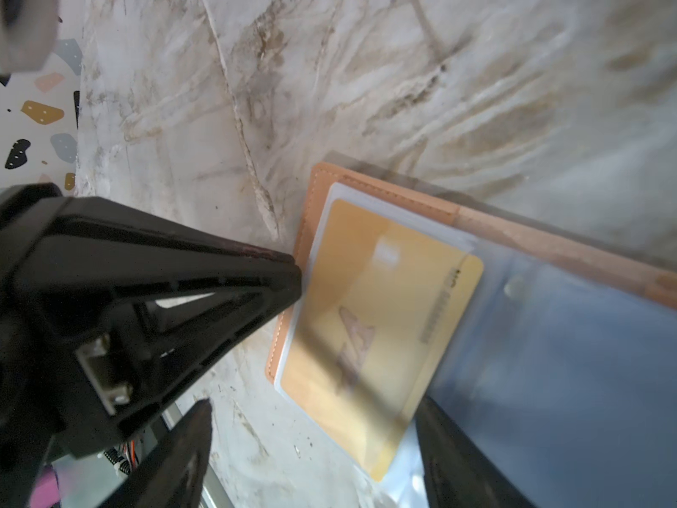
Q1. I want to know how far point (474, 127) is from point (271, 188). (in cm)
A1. The segment joining point (474, 127) and point (271, 188) has a length of 9.2 centimetres.

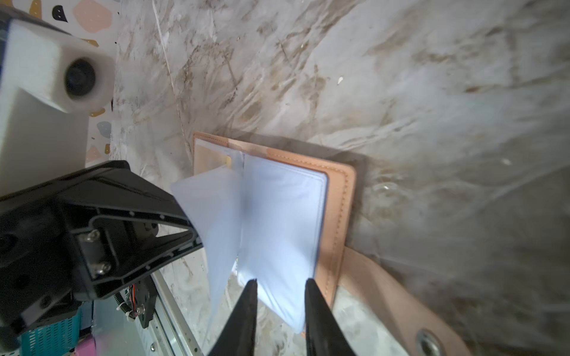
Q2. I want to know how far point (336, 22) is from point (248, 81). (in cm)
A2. The segment joining point (336, 22) and point (248, 81) has a length of 7.3 centimetres.

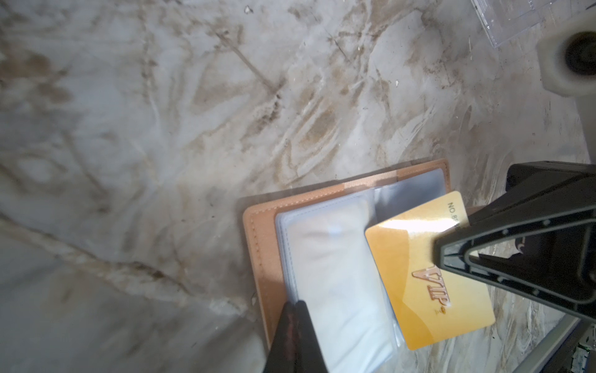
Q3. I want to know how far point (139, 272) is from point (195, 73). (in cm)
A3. The segment joining point (139, 272) and point (195, 73) has a length of 7.5 centimetres.

